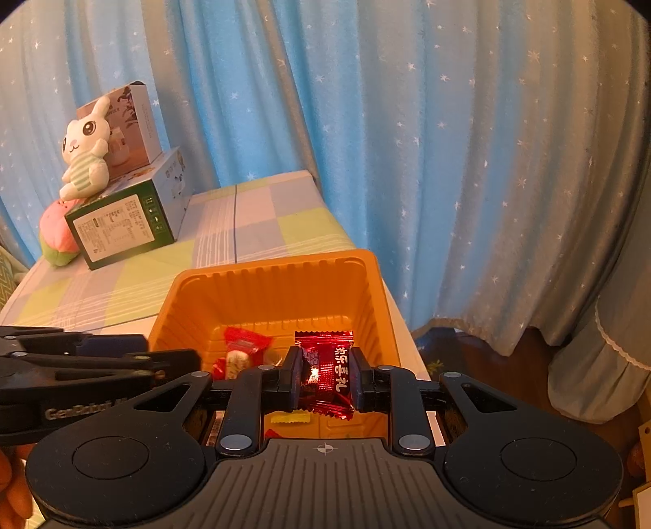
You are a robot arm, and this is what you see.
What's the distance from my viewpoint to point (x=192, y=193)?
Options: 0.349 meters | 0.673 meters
0.673 meters
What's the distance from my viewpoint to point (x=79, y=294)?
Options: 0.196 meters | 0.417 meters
0.417 meters
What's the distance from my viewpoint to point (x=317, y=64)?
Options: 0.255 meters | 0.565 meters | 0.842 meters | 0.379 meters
0.565 meters
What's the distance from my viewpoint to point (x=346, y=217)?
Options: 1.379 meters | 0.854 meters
0.854 meters
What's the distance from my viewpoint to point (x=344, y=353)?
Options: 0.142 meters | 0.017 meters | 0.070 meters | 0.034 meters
0.142 meters
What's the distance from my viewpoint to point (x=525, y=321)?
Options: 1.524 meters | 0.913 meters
0.913 meters
